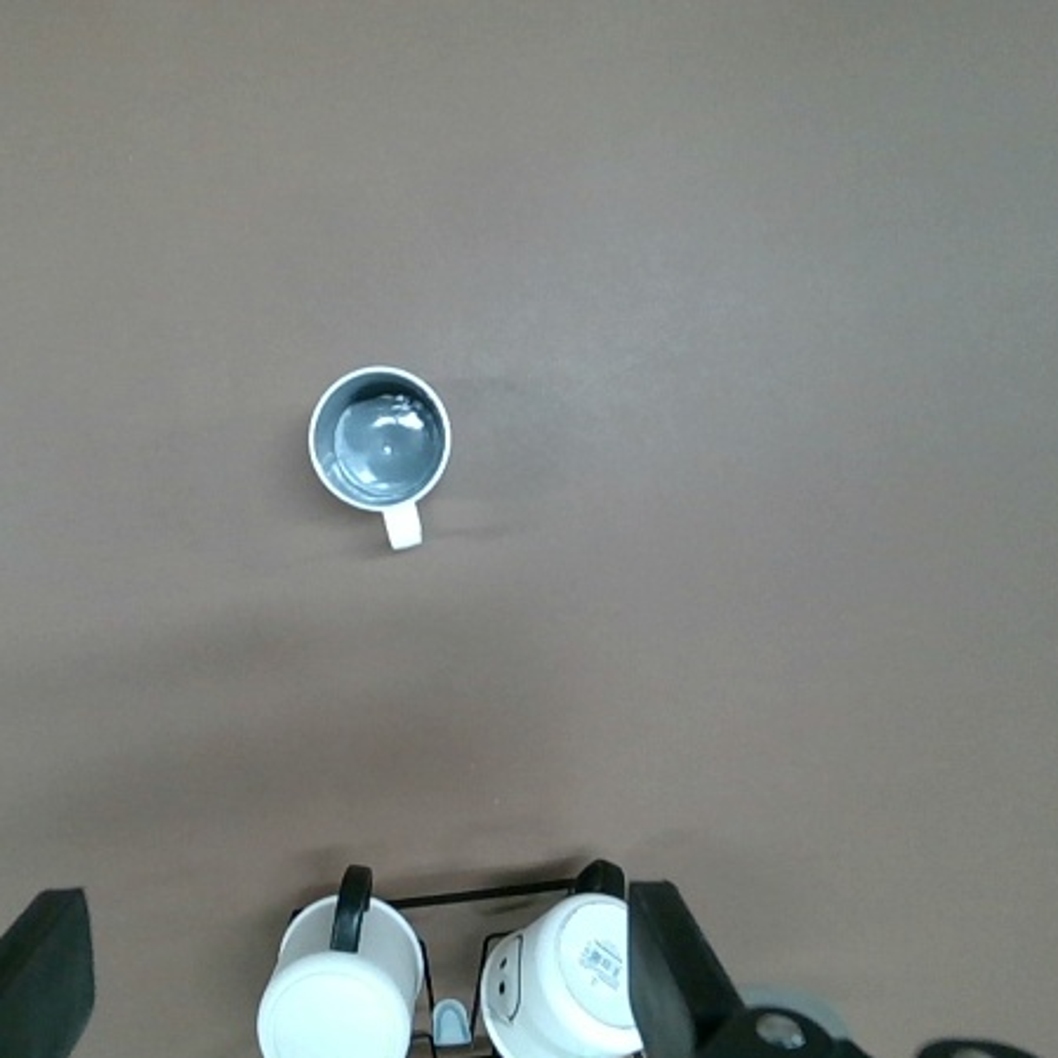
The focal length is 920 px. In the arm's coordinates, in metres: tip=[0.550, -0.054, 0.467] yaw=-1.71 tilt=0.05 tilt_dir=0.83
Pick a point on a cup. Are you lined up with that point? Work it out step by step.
Cup: pixel (338, 1000)
Spot straight below the gripper: (428, 598)
Offset right in the image ≈ -0.047 m
Offset up in the image ≈ -0.204 m
Image right, in the arm's axes = (cos(yaw), sin(yaw)) = (cos(-1.71), sin(-1.71)) = (-0.139, -0.990)
Image up, in the arm's axes = (-sin(yaw), cos(yaw)) = (0.990, -0.139)
Move = offset right × image right + offset up × image up = -0.047 × (-0.139, -0.990) + (-0.204) × (0.990, -0.139) = (-0.195, 0.075) m
Target = tip + move = (0.550, -0.054) + (-0.195, 0.075) = (0.355, 0.021) m
Distance to move = √((-0.195)² + 0.075²) = 0.209 m
Lined up (within 0.02 m)? 0.209 ≥ 0.02, so no
